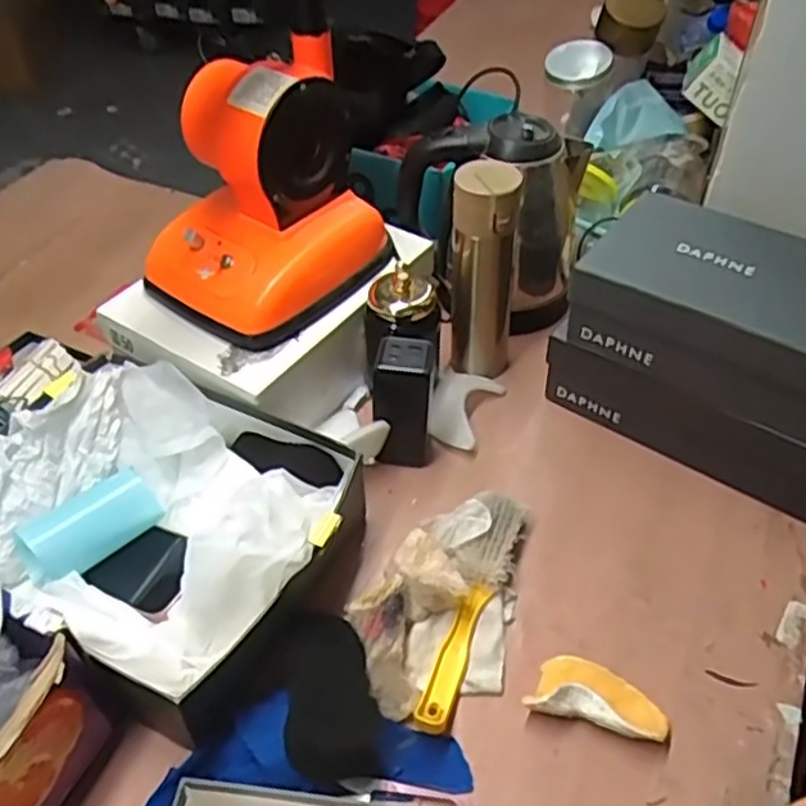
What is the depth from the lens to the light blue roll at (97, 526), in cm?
66.5
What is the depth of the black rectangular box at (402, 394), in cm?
76.3
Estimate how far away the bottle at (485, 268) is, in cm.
81.6
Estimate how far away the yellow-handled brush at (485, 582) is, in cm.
66.6
